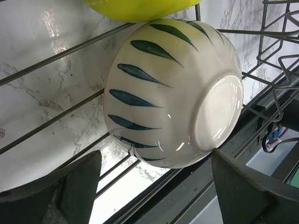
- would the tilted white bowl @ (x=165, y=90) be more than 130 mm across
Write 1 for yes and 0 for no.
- 0
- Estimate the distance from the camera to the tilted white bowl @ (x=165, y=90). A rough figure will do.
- about 112 mm
